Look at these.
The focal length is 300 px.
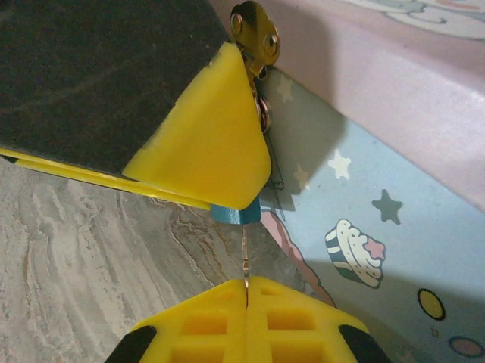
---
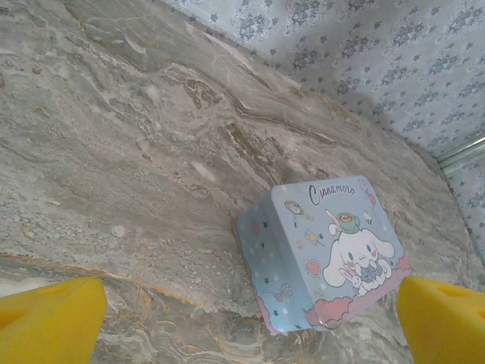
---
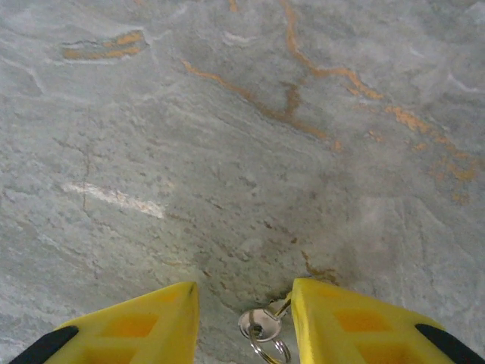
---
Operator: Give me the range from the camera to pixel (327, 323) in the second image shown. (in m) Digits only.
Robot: 0.237
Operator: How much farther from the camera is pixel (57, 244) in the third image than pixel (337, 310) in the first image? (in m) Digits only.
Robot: 0.028
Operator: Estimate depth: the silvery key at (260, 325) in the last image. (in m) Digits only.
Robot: 0.100
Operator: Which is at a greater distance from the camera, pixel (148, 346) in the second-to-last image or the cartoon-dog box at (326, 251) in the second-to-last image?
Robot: cartoon-dog box at (326, 251) in the second-to-last image
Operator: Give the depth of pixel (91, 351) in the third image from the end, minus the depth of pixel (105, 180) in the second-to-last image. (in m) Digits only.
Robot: -0.135
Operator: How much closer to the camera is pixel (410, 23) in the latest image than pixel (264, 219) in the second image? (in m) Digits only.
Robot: 0.206
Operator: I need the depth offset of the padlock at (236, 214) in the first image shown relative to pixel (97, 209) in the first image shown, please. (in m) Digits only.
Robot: -0.084
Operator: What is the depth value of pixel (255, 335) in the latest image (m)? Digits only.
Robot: 0.101
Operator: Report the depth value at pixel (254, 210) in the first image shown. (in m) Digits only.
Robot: 0.092
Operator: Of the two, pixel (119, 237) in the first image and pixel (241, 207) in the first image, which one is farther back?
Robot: pixel (119, 237) in the first image
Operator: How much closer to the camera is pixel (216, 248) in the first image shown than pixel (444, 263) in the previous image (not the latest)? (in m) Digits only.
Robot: 0.397
